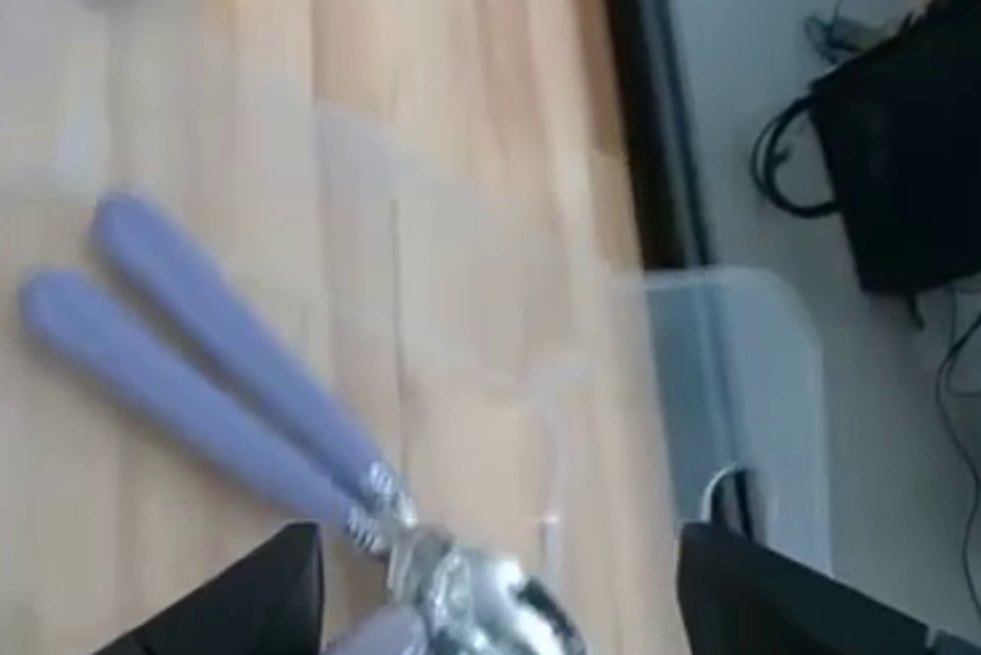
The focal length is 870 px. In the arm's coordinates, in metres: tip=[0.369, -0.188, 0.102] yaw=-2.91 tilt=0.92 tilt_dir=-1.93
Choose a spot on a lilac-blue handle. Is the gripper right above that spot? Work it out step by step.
Lilac-blue handle: at (84, 324)
Spot straight below the gripper: (200, 628)
Offset right in the image ≈ -0.035 m
Offset up in the image ≈ 0.060 m
Image right, in the arm's axes = (cos(yaw), sin(yaw)) = (cos(-2.91), sin(-2.91)) = (-0.973, -0.230)
Image up, in the arm's axes = (-sin(yaw), cos(yaw)) = (0.230, -0.973)
Move = offset right * image right + offset up * image up = -0.035 * (-0.973, -0.230) + 0.060 * (0.230, -0.973) = (0.048, -0.050) m
New position = tip + move = (0.369, -0.188) + (0.048, -0.050) = (0.417, -0.238) m
Length of the move = sqrt(0.048^2 + (-0.050)^2) = 0.069 m
Lined up (within 0.02 m)? 0.069 >= 0.02, so no
